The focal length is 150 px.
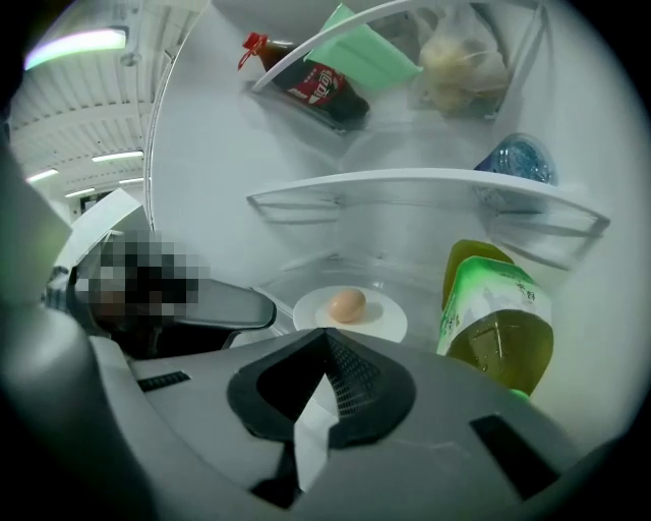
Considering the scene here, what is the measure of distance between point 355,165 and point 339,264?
28.0 cm

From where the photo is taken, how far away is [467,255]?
168mm

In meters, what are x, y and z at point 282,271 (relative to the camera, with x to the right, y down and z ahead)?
(-0.095, 0.028, 0.329)

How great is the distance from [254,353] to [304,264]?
30.8cm

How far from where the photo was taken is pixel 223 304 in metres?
0.080

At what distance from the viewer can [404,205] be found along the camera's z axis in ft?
1.088

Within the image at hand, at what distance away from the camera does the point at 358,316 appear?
0.191 meters

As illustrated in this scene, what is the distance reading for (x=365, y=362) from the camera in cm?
6.7

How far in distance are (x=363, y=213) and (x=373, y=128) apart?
0.228 metres

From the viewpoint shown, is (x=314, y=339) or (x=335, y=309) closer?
(x=314, y=339)

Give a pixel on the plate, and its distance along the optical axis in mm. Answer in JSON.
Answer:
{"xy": [383, 325], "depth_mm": 184}

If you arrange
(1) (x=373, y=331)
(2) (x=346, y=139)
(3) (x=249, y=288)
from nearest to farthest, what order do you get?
1. (1) (x=373, y=331)
2. (3) (x=249, y=288)
3. (2) (x=346, y=139)

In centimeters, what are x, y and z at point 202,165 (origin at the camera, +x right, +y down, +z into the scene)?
(-17.9, -13.6, 16.9)

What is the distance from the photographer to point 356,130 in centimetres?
34.6

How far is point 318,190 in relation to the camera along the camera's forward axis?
362mm

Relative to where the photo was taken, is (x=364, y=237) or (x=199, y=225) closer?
(x=199, y=225)

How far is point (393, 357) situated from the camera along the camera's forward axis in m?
0.065

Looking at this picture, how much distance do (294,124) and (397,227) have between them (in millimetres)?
331

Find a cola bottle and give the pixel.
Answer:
(305, 81)
